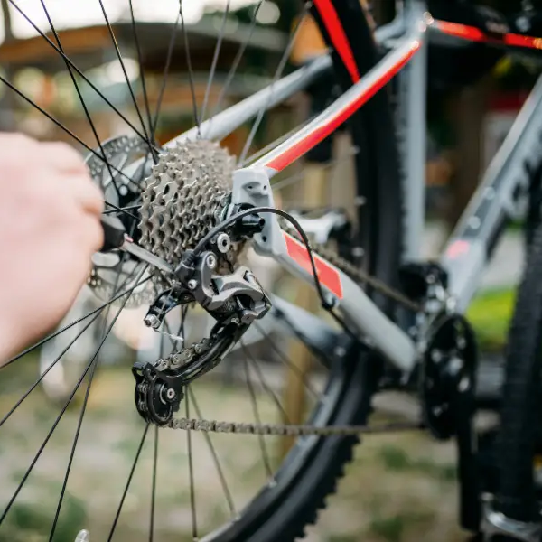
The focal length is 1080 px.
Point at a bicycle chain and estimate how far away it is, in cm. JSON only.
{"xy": [292, 428], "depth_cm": 114.0}
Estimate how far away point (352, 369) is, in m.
1.299
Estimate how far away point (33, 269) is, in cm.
68.7
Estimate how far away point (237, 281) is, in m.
1.004
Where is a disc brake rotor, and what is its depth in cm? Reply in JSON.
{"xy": [120, 197], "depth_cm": 106.9}
